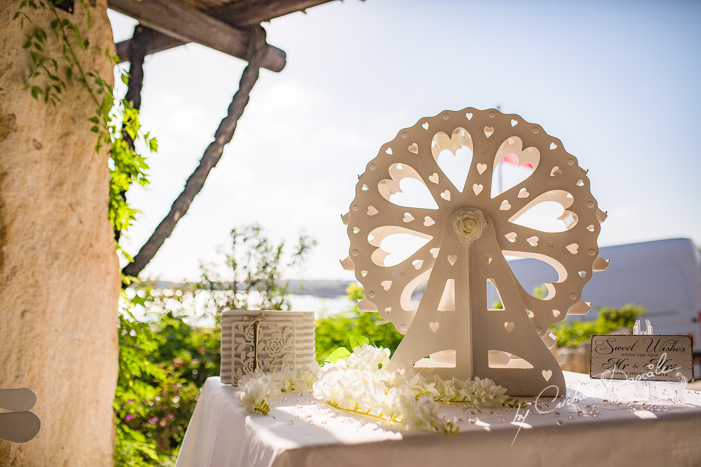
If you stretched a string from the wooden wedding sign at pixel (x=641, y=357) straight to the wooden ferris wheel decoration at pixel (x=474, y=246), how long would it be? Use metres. 0.43 metres
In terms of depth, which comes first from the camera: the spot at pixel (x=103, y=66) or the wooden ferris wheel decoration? the wooden ferris wheel decoration
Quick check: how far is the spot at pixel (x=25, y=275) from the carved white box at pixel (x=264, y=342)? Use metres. 0.67 metres
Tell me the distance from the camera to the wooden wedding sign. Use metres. 1.19 metres
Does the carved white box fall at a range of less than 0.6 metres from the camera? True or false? false
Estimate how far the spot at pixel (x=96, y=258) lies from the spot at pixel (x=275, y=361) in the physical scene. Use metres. 0.68 metres
